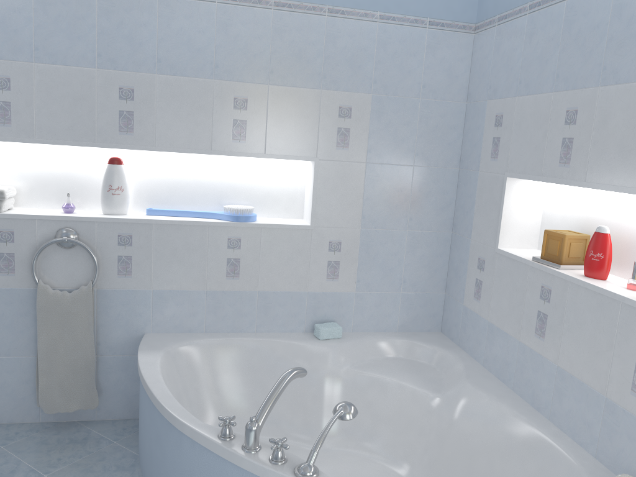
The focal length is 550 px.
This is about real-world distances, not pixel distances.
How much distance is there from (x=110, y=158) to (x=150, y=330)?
0.84 metres

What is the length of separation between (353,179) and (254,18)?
0.88 meters

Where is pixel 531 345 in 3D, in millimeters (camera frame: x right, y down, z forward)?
(850, 427, 2194)

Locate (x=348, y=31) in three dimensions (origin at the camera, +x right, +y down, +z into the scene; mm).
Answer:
(143, -982, 2611)

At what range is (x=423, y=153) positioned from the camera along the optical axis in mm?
2798

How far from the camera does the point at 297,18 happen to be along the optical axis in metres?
2.55

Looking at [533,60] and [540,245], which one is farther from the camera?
[540,245]

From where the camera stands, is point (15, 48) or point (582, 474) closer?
point (582, 474)

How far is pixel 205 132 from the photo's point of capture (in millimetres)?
2561

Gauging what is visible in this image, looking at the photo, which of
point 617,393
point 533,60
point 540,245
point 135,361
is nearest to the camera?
point 617,393

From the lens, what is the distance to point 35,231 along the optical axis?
2489 mm

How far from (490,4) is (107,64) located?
178cm

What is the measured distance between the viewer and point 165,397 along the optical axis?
2.03m

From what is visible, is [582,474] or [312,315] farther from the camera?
[312,315]

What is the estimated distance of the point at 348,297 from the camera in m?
2.85

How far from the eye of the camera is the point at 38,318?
2.49 m

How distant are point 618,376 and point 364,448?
1196 millimetres

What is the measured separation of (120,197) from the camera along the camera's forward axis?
2617 millimetres

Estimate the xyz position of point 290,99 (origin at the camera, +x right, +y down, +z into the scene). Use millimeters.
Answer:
(-128, -659, 2614)

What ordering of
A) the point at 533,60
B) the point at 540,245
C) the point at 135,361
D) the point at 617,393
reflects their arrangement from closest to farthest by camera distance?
the point at 617,393 → the point at 533,60 → the point at 540,245 → the point at 135,361

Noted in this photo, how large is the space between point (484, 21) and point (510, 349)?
5.06ft

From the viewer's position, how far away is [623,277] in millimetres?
1983

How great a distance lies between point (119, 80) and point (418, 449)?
2.09 metres
